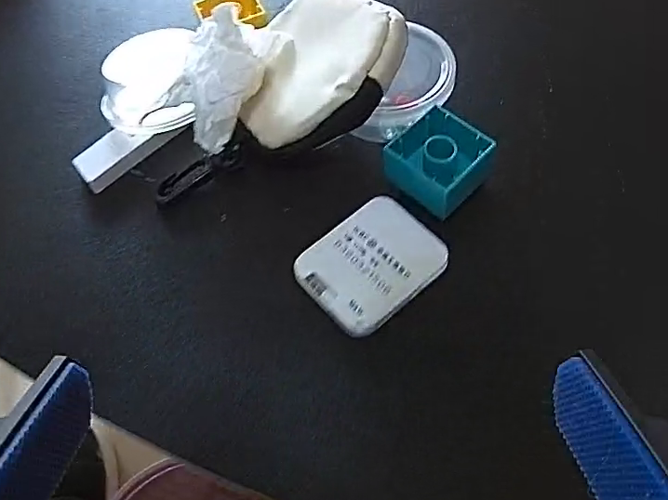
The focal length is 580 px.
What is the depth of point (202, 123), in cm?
22.2
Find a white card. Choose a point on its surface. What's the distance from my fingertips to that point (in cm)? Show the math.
Where the fingertips would meet: pixel (323, 362), depth ≈ 12.9 cm
White card: pixel (378, 256), depth ≈ 20.5 cm
Forward = object depth − fingertip depth = 20.5 − 12.9 = 7.6 cm
Right of the fingertips ≈ 2.0 cm
Down from the fingertips ≈ -1.8 cm
Total distance = √(forward² + right² + down²) = √(7.6² + 2.0² + (-1.8)²) = 8.1 cm
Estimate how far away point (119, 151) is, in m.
0.248
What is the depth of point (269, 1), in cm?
31.3
